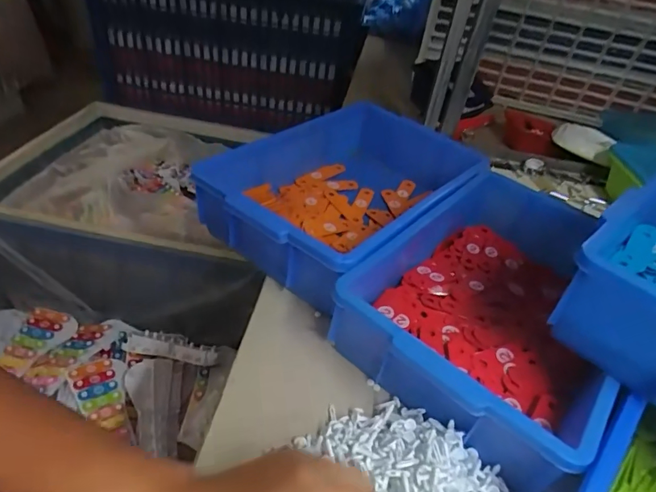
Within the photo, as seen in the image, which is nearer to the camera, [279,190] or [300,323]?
[300,323]

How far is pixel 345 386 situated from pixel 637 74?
1.07 m

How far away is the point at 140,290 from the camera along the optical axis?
1044 millimetres

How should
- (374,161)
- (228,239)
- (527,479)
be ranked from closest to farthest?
(527,479), (228,239), (374,161)

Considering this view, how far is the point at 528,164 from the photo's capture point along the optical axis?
0.87 meters

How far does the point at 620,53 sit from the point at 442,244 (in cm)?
79.2

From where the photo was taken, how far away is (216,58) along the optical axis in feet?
4.35

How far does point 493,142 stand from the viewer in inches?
38.49

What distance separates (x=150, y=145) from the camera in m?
1.30

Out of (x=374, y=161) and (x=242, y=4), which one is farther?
(x=242, y=4)

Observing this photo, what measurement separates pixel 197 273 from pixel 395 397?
0.67 m

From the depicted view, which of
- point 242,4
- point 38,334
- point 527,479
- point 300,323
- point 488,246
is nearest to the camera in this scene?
point 527,479

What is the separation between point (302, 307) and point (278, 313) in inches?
1.21

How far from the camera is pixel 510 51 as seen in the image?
42.55 inches

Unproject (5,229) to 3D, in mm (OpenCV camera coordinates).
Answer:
(-710, -36, 983)

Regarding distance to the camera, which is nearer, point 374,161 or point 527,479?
point 527,479

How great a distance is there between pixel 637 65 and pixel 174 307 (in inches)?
48.26

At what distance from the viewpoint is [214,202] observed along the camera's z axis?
51.0 cm

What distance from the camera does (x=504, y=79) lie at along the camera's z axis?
112.7 centimetres

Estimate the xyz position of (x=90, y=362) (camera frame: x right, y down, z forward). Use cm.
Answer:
(-52.7, 25.8, 99.1)

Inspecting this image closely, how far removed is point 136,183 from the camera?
1313mm

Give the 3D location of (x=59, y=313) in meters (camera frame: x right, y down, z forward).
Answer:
(-0.668, 0.169, 1.111)

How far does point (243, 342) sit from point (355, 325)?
0.432ft
